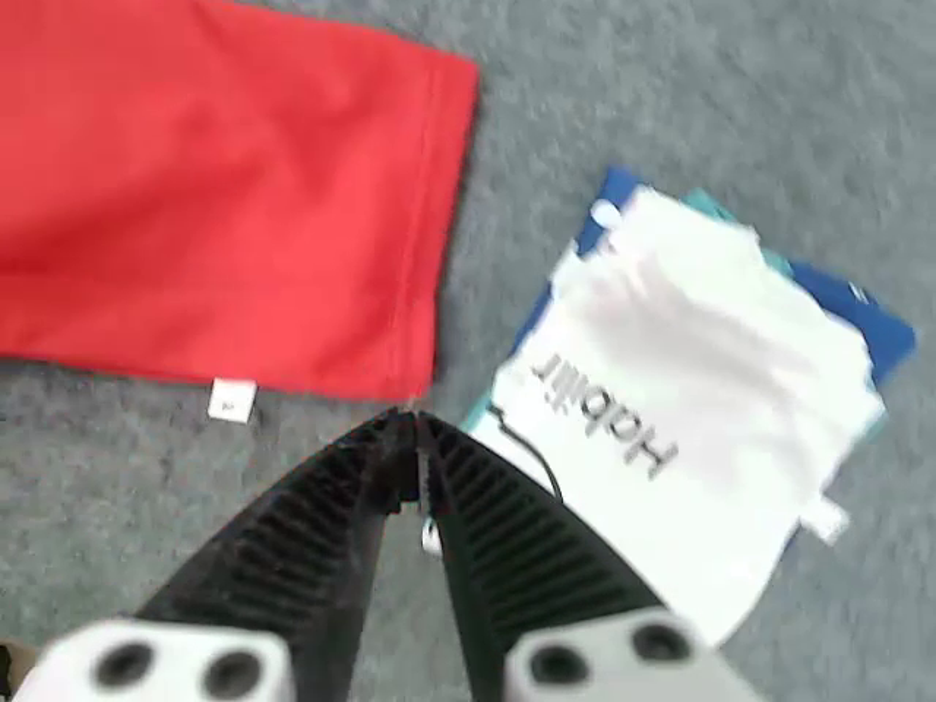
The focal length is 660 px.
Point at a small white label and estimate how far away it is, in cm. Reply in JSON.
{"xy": [231, 395], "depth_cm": 25.8}
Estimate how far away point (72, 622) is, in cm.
27.4
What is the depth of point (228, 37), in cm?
24.7
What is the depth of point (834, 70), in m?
0.32
